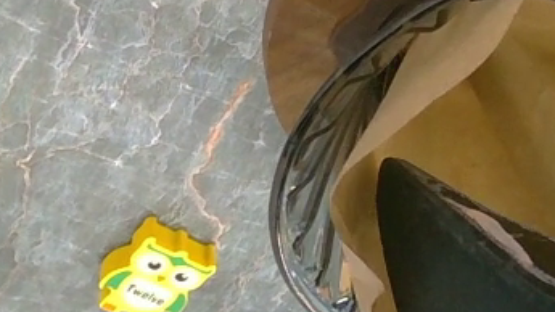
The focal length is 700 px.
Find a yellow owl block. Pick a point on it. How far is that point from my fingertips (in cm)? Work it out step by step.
Where the fingertips would meet: pixel (177, 171), depth ~ 14.9 cm
Yellow owl block: pixel (163, 266), depth ~ 40.8 cm
Forward = object depth - fingertip depth = 40.8 - 14.9 = 25.9 cm
Right of the fingertips ~ -1.2 cm
Down from the fingertips ~ 8.8 cm
Straight-line distance = sqrt(forward**2 + right**2 + down**2) = sqrt(25.9**2 + (-1.2)**2 + 8.8**2) = 27.4 cm
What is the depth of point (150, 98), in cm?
36.4
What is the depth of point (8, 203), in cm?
40.5
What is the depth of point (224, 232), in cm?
41.9
